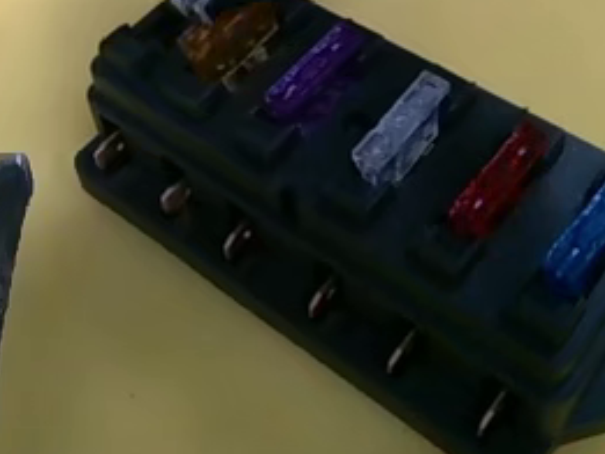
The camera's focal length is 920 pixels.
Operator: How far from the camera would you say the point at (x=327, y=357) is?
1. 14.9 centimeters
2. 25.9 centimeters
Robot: 1.
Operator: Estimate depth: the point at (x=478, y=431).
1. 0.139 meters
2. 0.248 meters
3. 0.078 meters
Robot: 1.
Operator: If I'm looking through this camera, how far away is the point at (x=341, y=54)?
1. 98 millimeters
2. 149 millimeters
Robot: 2.
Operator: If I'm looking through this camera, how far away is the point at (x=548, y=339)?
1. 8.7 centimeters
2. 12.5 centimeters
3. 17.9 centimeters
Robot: 2.
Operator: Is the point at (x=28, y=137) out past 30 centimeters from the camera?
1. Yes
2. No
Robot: 2.
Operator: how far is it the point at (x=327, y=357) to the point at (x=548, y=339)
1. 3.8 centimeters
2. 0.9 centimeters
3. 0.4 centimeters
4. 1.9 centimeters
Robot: 1.
